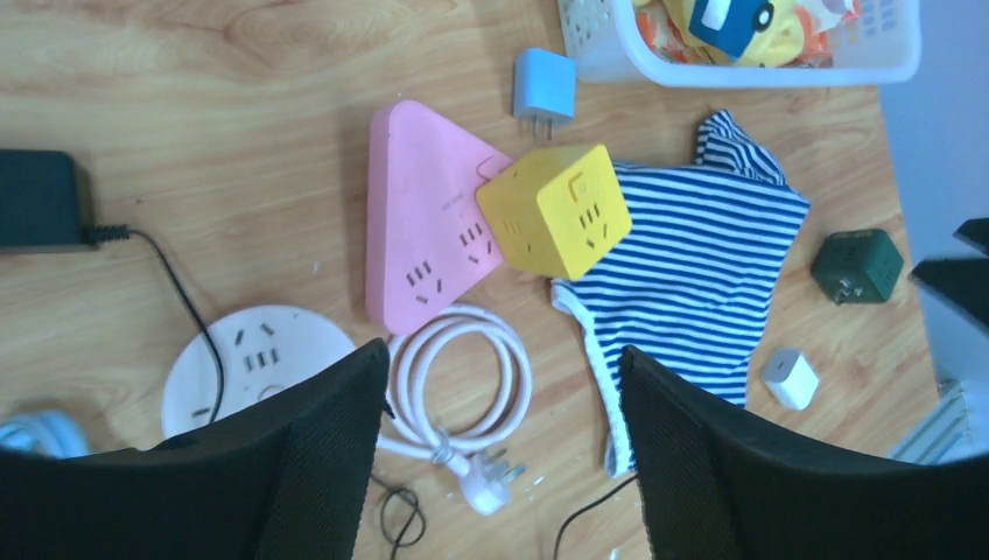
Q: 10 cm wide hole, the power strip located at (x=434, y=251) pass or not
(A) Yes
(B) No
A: (A)
